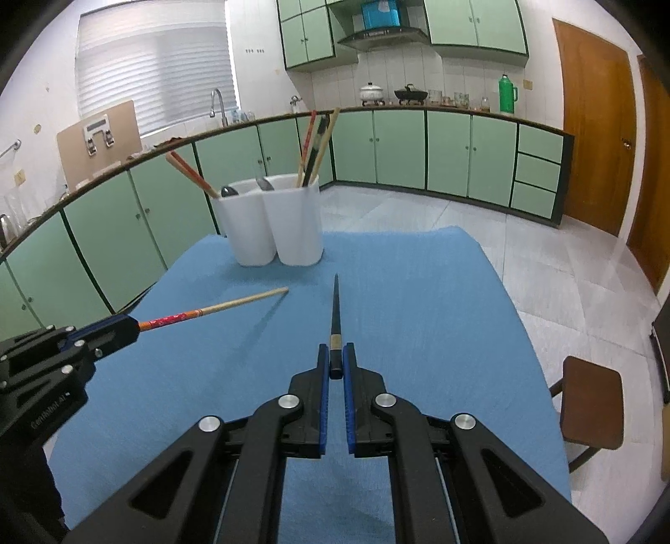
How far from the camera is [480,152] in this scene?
1486mm

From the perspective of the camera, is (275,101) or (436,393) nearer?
(436,393)

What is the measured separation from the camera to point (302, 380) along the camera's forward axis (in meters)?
0.091

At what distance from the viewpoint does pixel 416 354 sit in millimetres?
224

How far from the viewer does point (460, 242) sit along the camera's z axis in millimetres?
377

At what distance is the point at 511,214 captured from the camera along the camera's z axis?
5.248 feet

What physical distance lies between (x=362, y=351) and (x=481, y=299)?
0.521 ft

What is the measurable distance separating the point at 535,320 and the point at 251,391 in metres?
1.079

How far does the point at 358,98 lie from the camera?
7.197 feet

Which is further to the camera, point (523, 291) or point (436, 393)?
point (523, 291)

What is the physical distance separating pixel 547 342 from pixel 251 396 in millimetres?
1032

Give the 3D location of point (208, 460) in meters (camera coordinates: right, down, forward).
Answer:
(-0.032, 0.044, 0.048)

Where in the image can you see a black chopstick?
(335, 310)

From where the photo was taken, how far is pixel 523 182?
139.7 cm

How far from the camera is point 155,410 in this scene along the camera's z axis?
0.619 ft

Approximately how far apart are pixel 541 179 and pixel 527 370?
1904 millimetres

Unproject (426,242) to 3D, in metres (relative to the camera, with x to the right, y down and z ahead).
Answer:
(0.144, -0.065, 0.385)
